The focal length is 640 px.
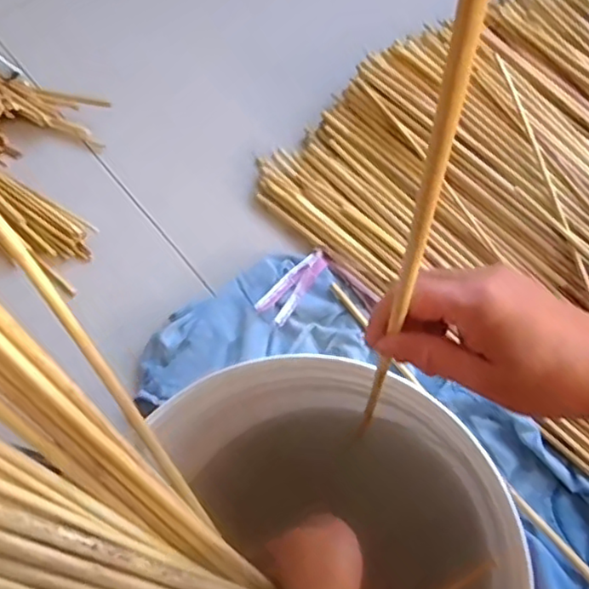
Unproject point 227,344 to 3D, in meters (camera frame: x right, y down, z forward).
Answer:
(-0.084, 0.066, 0.849)

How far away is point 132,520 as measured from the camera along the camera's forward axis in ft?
1.45

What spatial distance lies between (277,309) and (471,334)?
1.909 feet

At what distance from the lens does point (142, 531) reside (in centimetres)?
44.2

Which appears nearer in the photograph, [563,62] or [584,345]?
[584,345]

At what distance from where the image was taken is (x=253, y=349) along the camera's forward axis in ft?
2.81

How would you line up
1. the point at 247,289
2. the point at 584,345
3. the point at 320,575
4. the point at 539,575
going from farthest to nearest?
the point at 247,289, the point at 539,575, the point at 320,575, the point at 584,345

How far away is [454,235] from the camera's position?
2.759 feet

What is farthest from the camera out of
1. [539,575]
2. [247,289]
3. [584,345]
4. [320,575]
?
[247,289]

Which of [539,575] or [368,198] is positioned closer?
[539,575]

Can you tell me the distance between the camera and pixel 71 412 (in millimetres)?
410

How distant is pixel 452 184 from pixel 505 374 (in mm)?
592

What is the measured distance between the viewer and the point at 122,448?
1.401 feet

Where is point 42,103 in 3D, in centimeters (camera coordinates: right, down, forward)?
(-39.4, -30.3, 106.2)

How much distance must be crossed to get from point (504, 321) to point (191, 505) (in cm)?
28.1

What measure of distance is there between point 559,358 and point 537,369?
0.037 ft

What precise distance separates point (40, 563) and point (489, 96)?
2.527 ft

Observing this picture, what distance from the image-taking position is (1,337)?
0.39m

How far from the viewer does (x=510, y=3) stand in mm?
961

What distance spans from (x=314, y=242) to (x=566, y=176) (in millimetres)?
347

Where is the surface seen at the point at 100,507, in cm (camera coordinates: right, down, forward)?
(-12.6, 14.1, 43.2)

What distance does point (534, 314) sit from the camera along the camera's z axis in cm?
29.8

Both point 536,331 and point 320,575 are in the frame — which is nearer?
point 536,331
